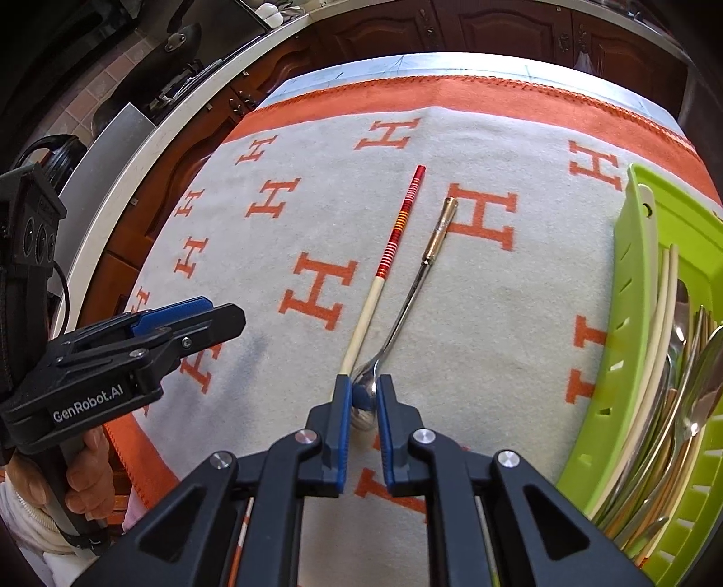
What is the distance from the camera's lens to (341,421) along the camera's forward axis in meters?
0.089

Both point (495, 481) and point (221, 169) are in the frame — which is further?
point (221, 169)

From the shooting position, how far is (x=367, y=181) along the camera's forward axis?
0.619 ft

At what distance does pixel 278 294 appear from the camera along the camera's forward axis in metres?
0.180

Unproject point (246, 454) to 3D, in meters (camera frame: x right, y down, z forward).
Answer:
(-0.074, 0.092, 0.149)

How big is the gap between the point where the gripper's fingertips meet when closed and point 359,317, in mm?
40

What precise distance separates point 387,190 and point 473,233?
0.224 feet

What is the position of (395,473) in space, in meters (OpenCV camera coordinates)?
(0.009, 0.047, 0.069)

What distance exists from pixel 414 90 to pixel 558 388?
11.63 inches

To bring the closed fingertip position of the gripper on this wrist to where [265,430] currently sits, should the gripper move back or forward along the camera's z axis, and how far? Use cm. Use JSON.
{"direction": "forward", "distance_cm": 2.0}

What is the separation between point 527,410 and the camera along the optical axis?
10.7 cm

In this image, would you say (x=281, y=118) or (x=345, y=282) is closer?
(x=345, y=282)

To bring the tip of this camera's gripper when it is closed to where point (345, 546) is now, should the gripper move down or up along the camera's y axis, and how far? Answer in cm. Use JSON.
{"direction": "down", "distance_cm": 9.1}

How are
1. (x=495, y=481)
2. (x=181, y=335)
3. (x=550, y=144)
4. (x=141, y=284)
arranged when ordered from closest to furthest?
(x=495, y=481), (x=181, y=335), (x=550, y=144), (x=141, y=284)

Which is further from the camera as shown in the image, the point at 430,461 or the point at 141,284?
the point at 141,284

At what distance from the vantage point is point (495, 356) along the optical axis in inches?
4.80

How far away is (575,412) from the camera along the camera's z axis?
97 mm

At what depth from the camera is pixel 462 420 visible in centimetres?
11.7

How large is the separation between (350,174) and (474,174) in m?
0.095

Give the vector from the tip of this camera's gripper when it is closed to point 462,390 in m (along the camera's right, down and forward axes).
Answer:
(0.046, 0.001, -0.007)

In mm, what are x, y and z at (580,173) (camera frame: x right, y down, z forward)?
(154, -97, 131)

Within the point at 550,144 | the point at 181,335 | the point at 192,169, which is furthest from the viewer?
the point at 192,169

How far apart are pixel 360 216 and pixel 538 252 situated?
0.377 ft

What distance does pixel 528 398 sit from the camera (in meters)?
0.109

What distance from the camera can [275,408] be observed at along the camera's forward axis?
0.500 feet

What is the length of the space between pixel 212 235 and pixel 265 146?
0.128 meters

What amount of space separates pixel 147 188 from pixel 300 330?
0.427 metres
